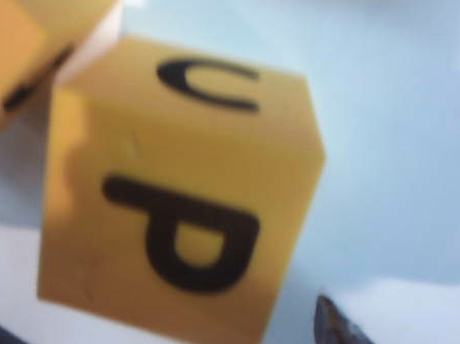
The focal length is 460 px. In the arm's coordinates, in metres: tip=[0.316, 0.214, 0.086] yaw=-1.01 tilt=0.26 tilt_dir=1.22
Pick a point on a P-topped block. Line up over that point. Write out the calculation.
P-topped block: pixel (184, 154)
Where the gripper would land: (137, 286)
Error right in the picture ≈ 0.009 m
Error up in the picture ≈ 0.032 m
Picture right, in the arm's axes = (cos(yaw), sin(yaw)) = (cos(-1.01), sin(-1.01)) = (0.532, -0.847)
Picture up, in the arm's axes = (-sin(yaw), cos(yaw)) = (0.847, 0.532)
Move = error right · picture right + error up · picture up = 0.009 · (0.532, -0.847) + 0.032 · (0.847, 0.532) = (0.032, 0.009) m
Target = tip + move = (0.316, 0.214) + (0.032, 0.009) = (0.348, 0.223) m
Length of the move = √(0.032² + 0.009²) = 0.033 m
Lined up to begin with (within 0.02 m)? 0.033 ≥ 0.02, so no
